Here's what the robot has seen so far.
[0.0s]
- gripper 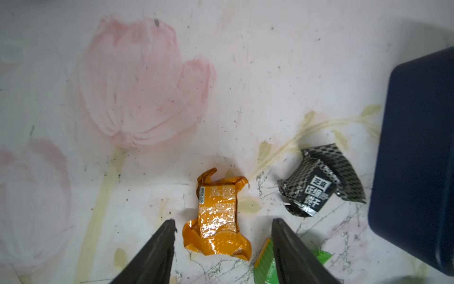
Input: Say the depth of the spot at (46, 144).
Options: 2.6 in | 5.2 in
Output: 5.2 in
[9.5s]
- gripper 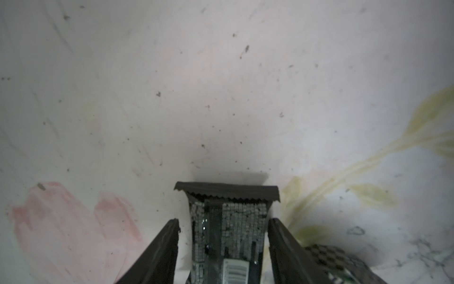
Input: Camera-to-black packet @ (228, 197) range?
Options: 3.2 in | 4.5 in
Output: 3.2 in
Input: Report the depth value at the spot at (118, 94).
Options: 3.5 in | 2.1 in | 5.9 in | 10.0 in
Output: 3.5 in
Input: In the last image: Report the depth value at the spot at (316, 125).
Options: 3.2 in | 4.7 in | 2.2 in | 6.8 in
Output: 3.2 in
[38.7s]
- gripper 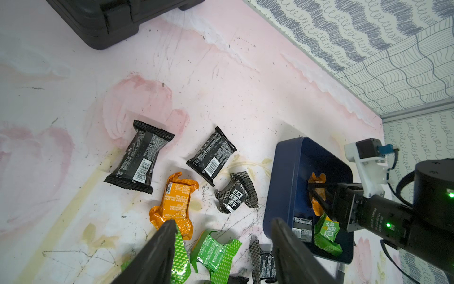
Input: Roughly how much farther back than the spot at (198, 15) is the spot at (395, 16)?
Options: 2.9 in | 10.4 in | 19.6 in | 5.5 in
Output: 2.9 in
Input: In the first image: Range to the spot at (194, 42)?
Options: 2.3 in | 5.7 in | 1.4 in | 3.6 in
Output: 5.7 in
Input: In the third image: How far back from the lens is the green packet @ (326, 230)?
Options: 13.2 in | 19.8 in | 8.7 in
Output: 13.2 in
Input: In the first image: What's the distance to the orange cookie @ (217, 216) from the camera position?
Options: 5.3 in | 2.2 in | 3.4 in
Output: 5.3 in
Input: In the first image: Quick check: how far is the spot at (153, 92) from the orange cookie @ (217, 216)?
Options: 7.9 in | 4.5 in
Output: 4.5 in
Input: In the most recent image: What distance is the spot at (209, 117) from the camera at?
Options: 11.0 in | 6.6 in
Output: 11.0 in
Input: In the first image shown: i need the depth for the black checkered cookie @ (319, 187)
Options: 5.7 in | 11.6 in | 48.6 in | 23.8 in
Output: 5.7 in
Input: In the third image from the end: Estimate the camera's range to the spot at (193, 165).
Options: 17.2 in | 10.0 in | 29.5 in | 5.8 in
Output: 5.8 in
